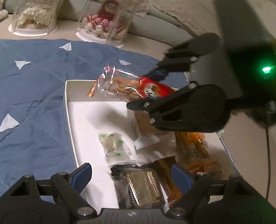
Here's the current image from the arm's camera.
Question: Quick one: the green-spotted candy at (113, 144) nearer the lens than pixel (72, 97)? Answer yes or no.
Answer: yes

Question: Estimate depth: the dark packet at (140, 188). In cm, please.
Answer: The camera is 19.3 cm from the dark packet at (140, 188).

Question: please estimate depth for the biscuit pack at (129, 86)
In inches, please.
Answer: Somewhere near 8.6 in.

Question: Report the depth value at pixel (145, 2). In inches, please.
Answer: Close to 26.4 in.

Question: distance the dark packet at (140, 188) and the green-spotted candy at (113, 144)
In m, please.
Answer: Looks like 0.079 m.

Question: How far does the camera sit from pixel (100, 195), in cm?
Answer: Maybe 19.6 cm.

